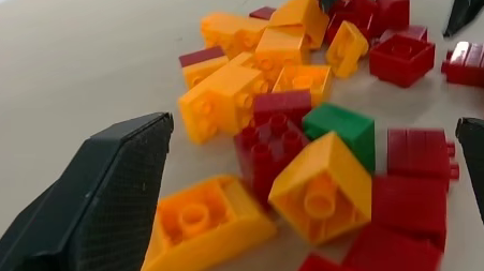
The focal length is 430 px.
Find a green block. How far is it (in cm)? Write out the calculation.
Pixel: (341, 124)
Edge pixels: (310, 112), (375, 148)
Size in pixels = sqrt((375 - 310)^2 + (148 - 112)^2) = 74 px
Actual size: about 3.6 cm
Depth = focal length * actual size / size in pixels = 430 * 3.6 / 74 = 20.9 cm
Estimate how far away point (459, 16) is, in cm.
22.1
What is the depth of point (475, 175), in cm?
9.7
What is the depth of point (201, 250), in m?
0.170
